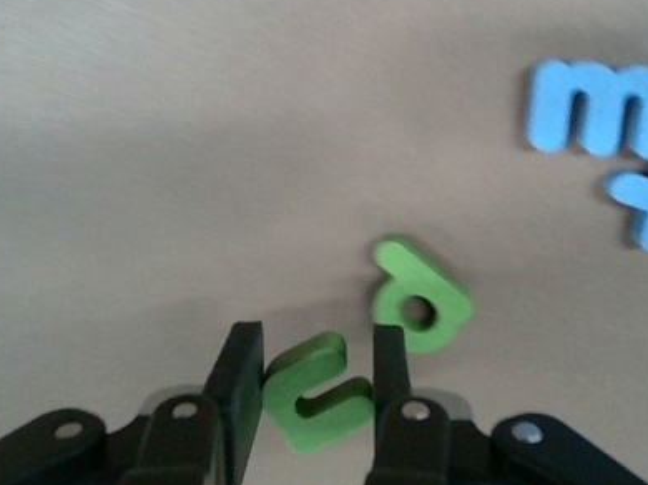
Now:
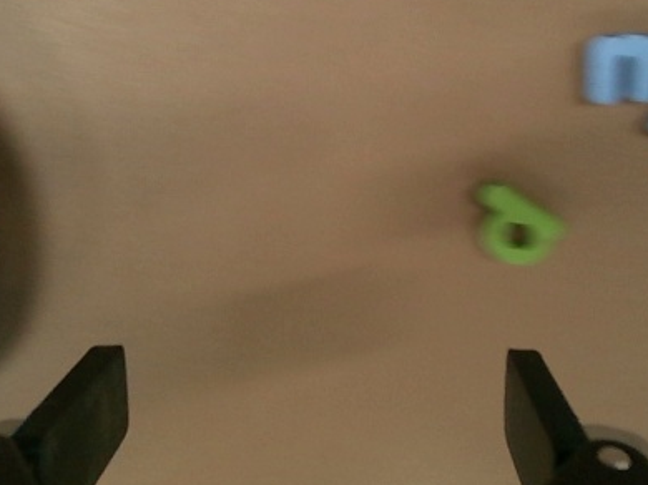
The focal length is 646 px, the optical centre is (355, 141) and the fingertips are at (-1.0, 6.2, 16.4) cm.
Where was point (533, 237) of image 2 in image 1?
[433, 315]
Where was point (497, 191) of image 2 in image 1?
[394, 249]
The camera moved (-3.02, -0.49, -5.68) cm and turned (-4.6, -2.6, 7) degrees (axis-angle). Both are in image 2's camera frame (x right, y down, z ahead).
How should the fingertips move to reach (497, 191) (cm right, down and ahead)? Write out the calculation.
In image 1: (394, 249)
Lens distortion: small
With the camera's turn undone = (394, 249) rotated by (4.6, 2.6, -7) degrees = (433, 189)
Disparity in x = 433 - 497 = -64 px
Pixels from centre = 433 - 355 = 78 px
Depth = (focal length * move right - pixels from centre * move ahead) / disparity = (646 * (-3.02) - 78 * (-5.68)) / (-64) = (-1950.92 - (-443.04)) / (-64) = -1507.88 / (-64) = 23.6 cm
Right of the camera = (x - centre x) * depth / focal length = (497 - 355) * 23.6 / 646 = 5.2 cm
Down from the camera = (y - centre y) * depth / focal length = (191 - 141) * 23.6 / 646 = 1.8 cm
From the fingertips = (right, down, depth) - fingertips = (5.2, 1.8, 23.6) - (-1.0, 6.2, 16.4) = (6.2, -4.4, 7.2) cm
Would closing now pinch that exact spot? no
